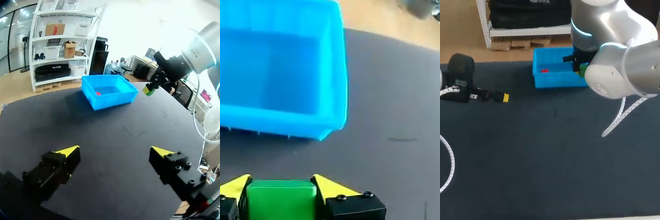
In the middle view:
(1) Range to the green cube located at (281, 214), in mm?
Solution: 87 mm
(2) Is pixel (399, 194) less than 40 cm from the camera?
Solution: yes
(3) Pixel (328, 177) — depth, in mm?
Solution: 234 mm
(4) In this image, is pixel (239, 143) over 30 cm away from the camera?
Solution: no
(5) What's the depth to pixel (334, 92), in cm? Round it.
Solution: 20 cm
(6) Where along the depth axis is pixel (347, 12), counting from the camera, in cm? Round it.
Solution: 143 cm
